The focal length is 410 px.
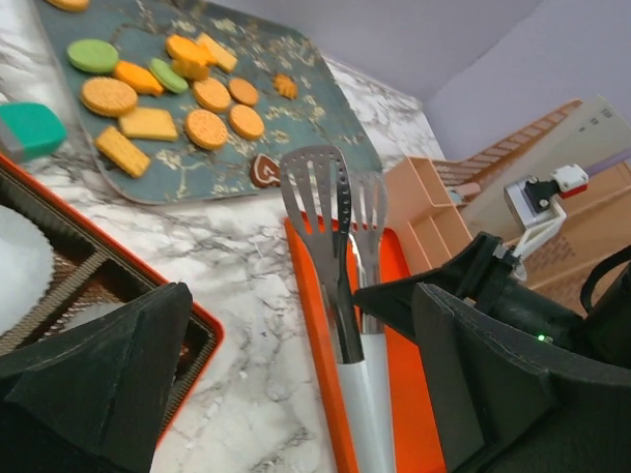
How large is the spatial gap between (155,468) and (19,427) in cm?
27.1

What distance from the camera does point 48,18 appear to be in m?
0.405

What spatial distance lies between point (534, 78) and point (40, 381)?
0.972m

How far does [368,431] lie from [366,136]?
519mm

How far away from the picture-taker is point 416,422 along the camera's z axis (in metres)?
0.469

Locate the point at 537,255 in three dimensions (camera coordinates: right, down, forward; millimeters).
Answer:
(412, 35, 747)

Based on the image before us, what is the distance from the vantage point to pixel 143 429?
0.110 m

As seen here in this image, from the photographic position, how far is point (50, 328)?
0.275 m

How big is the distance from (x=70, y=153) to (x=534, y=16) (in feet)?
2.953

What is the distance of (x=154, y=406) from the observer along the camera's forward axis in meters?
0.118

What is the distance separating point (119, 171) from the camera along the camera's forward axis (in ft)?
1.230

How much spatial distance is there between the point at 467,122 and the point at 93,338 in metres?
0.980

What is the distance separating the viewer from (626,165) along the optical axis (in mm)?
659

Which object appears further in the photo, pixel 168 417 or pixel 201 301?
pixel 201 301

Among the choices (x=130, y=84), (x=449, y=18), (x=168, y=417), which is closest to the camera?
(x=168, y=417)

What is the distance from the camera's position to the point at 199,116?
449 mm

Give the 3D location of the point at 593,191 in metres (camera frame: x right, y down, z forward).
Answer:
(0.473, -0.076, 0.684)

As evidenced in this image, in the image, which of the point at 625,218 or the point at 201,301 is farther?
the point at 625,218

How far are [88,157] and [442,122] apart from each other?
0.828m

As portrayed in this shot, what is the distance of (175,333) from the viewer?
0.136 meters

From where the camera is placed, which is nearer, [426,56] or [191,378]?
[191,378]

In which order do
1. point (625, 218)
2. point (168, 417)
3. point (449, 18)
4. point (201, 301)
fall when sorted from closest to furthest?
point (168, 417)
point (201, 301)
point (625, 218)
point (449, 18)

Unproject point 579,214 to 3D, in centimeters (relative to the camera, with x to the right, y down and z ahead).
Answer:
(47.0, -3.9, 71.4)
